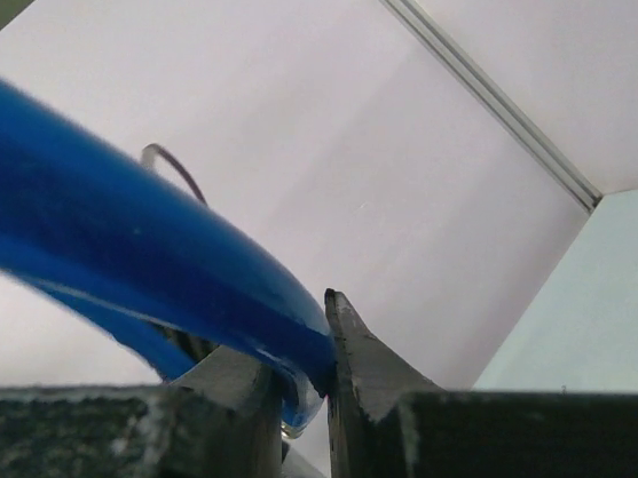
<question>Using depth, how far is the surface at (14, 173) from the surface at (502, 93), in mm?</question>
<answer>~985 millimetres</answer>
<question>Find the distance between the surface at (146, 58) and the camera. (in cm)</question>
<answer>~78.9 centimetres</answer>
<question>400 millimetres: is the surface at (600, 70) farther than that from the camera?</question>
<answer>Yes</answer>
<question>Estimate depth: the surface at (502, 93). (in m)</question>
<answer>~0.921 metres</answer>
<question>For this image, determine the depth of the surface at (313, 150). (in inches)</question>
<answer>~33.5 inches</answer>
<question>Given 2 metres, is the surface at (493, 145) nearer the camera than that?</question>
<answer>Yes</answer>
